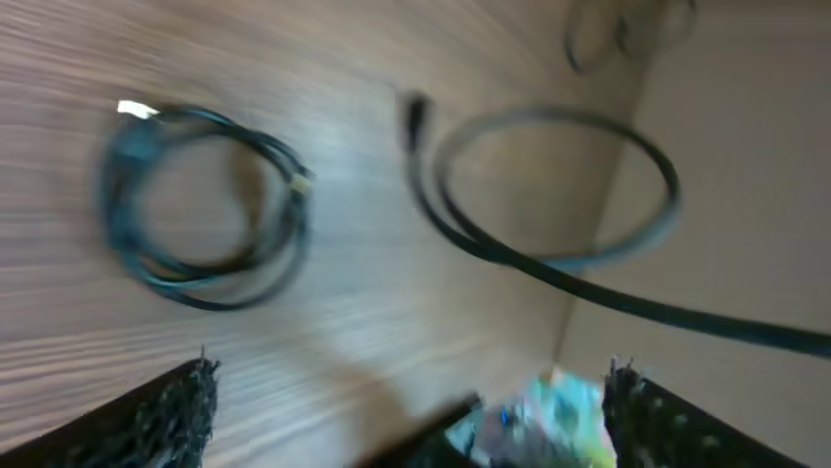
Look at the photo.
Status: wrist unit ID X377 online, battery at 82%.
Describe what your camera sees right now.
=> I see dark cords on a brown, wood-look surface, one wound into a loop on the left and another curling in from the right. Two dark, rough-tipped gripper fingers reach in from the bottom corners, with some blurry, colorful items between them. A plain beige surface fills the right side, and the view is rather blurry.
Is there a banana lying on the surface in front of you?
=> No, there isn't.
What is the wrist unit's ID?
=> The wrist unit's ID is X377.
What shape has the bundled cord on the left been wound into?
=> A round loop
Which way to the coil at pixel (x=201, y=206) from the tool tip, left or right?
=> Left.
